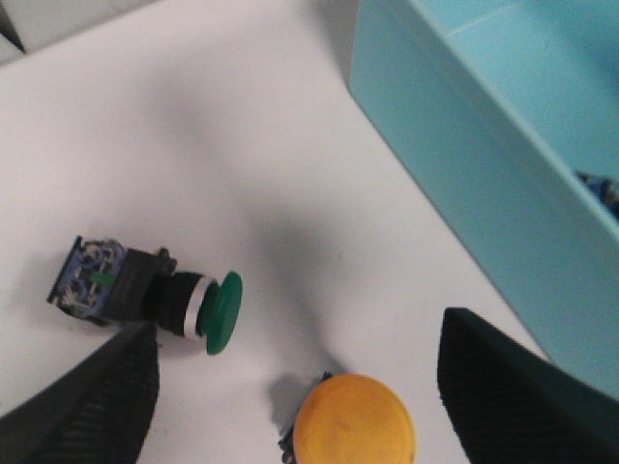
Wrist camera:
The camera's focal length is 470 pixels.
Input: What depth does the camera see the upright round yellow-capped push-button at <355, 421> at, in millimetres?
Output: I'd say 149 mm.
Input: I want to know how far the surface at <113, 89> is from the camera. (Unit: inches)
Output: I'd say 11.0 in.
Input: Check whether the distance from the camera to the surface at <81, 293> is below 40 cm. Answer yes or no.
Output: Yes.
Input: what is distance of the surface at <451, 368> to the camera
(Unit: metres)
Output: Somewhere near 0.104 m.
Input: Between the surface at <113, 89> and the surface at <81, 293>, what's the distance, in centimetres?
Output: That's roughly 13.0 cm.
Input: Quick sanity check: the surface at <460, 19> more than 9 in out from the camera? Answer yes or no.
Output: Yes.
